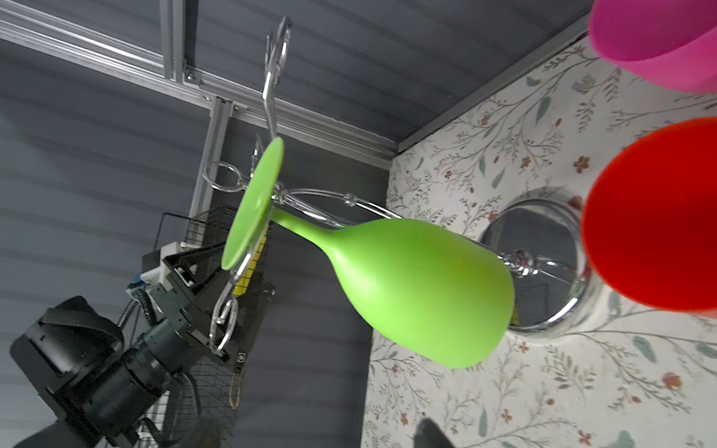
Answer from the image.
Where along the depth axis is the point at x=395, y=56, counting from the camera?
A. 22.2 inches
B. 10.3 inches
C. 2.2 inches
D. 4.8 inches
A
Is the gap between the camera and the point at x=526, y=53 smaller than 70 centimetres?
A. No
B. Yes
B
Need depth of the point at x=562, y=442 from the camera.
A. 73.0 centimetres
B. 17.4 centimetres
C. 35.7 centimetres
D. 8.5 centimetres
C
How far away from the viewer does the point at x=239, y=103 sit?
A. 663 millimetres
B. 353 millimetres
A
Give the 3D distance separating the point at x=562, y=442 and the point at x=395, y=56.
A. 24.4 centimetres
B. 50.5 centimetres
B
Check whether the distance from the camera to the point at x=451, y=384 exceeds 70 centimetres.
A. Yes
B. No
B
